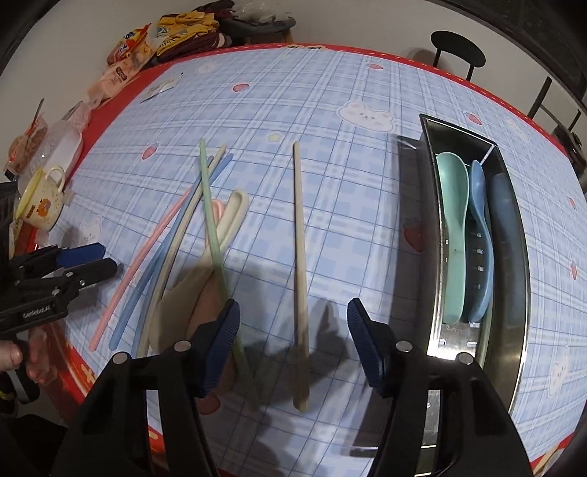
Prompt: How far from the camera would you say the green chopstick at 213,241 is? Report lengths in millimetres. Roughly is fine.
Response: Around 156 mm

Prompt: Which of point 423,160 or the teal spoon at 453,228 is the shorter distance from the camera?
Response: The teal spoon at 453,228

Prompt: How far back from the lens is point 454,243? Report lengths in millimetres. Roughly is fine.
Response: Around 135 mm

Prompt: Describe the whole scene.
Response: A round table with a blue and white checked cloth and a red edge holds several chopsticks and spoons in pastel and wooden colors. On the right is a dark, shiny-walled container with spoons inside, and at the left edge there are packages and a yellow cup. Black gripper fingers reach in from the bottom, and another black robotic device is visible on the left.

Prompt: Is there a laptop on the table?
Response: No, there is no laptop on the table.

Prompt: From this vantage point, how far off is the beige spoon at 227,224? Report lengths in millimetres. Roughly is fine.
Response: Around 161 mm

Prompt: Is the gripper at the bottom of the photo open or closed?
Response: The gripper is open, with a clear gap between its black fingers.

